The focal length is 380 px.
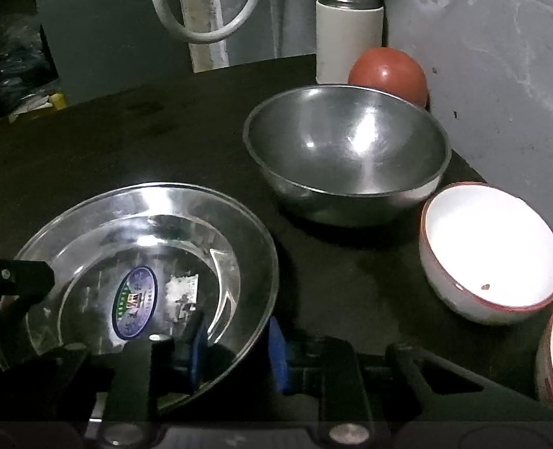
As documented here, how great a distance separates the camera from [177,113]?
354 mm

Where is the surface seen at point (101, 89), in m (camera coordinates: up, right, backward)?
(0.384, -0.483, -0.952)

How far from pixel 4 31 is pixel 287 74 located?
5.438ft

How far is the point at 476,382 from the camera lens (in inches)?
2.76

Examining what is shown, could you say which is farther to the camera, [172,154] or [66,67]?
[66,67]

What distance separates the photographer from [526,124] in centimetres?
21.9

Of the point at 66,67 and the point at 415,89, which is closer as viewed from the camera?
the point at 415,89

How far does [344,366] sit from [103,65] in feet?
3.48

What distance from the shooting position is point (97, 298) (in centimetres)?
18.6

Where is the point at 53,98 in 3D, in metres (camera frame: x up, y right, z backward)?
(0.517, -0.884, -1.304)

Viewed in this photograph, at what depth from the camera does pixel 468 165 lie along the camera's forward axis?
283 millimetres

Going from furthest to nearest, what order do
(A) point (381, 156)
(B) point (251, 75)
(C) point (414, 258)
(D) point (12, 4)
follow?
1. (D) point (12, 4)
2. (B) point (251, 75)
3. (A) point (381, 156)
4. (C) point (414, 258)

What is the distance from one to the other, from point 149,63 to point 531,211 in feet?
3.32

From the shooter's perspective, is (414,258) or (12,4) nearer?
(414,258)

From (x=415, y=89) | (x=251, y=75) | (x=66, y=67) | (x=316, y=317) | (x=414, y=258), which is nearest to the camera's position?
(x=316, y=317)

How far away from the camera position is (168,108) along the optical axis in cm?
36.4

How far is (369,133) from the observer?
0.26 m

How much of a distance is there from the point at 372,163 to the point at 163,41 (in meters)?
0.89

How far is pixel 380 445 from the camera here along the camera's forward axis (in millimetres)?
51

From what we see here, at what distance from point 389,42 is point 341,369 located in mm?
352

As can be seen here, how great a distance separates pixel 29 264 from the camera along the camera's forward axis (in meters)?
0.16

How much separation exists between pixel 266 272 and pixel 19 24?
183.1 centimetres

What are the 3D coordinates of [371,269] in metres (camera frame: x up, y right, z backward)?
(-0.026, 0.055, -0.216)
